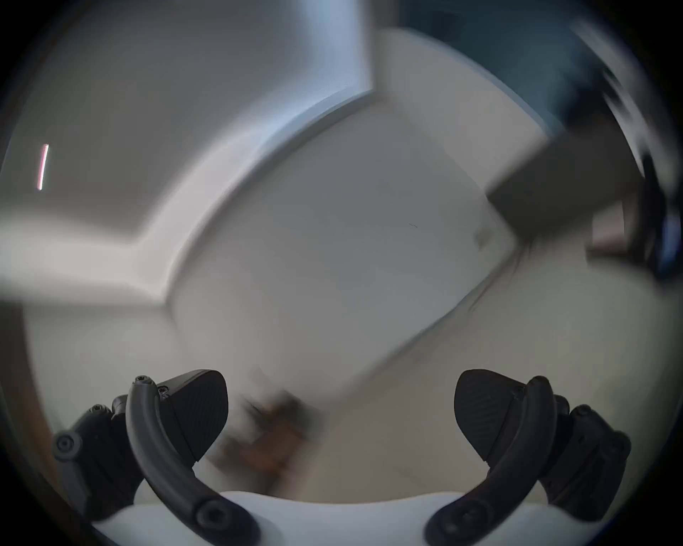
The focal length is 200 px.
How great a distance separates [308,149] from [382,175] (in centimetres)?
73.3

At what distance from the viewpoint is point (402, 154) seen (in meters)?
1.421

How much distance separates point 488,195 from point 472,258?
531 millimetres

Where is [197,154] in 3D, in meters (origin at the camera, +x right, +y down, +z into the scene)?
(-1.298, -1.071, 1.296)

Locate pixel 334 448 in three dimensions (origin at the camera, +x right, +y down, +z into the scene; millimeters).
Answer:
(-35, 839, 731)

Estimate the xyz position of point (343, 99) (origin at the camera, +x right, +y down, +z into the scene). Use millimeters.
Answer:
(18, -1598, 1393)

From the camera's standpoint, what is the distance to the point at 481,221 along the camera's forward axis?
126.9cm

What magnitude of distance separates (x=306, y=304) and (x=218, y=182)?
1.544 metres

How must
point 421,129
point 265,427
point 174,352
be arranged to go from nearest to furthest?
point 265,427 < point 421,129 < point 174,352

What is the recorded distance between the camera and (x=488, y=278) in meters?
1.183

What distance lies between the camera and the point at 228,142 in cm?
142.0

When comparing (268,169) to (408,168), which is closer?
(408,168)

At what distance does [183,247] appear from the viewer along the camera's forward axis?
1668 mm

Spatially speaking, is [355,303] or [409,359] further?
[355,303]

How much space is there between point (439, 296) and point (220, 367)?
212.5cm

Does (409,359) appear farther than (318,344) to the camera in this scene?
No

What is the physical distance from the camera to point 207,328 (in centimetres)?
174.1

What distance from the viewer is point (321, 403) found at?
4.774ft

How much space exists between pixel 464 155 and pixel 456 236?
2.215ft

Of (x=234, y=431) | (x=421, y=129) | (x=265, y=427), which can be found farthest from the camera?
(x=421, y=129)

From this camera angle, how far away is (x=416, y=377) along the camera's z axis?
2.848 ft

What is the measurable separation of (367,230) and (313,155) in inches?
33.57

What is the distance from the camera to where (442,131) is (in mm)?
1225
